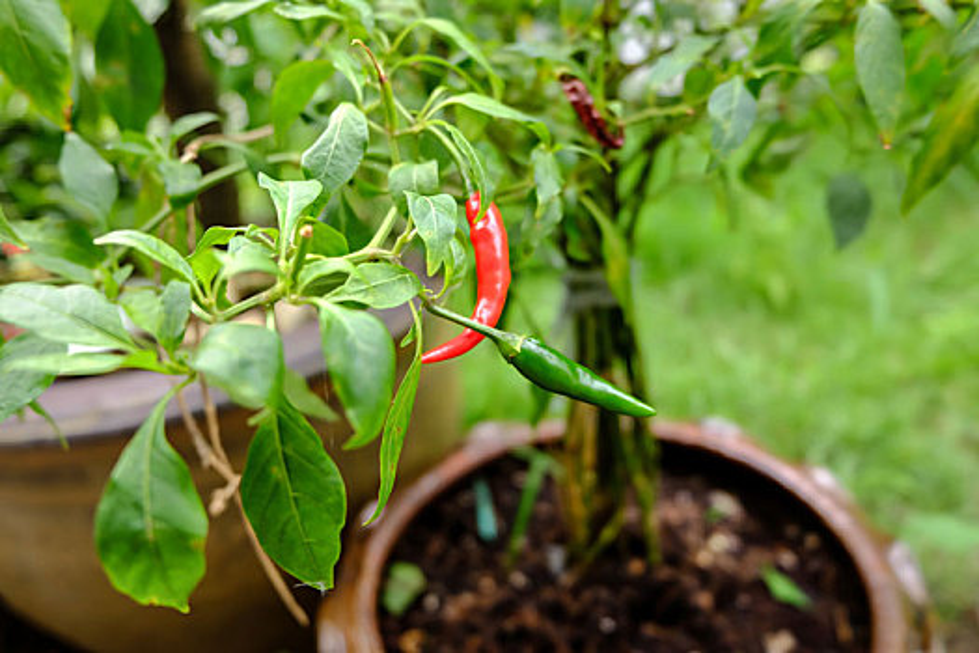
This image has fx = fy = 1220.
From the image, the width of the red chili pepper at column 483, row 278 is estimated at 1.1 cm.
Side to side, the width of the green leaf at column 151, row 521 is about 3.1 cm.
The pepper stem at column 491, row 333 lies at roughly 36.6 cm from the camera.
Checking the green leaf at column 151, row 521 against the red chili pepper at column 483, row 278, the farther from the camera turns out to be the red chili pepper.
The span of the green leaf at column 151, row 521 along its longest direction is 5.6 cm.
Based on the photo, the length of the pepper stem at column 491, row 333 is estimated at 3.3 cm.
